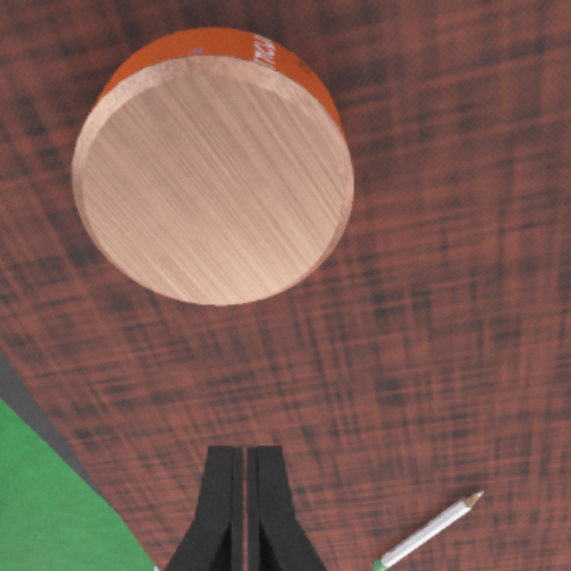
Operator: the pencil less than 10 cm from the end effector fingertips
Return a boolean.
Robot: false
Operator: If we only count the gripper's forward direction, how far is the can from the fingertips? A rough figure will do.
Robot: 7 cm
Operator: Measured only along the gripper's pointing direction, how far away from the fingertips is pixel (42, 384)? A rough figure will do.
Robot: 11 cm
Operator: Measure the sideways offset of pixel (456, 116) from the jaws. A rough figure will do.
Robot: 7 cm to the right
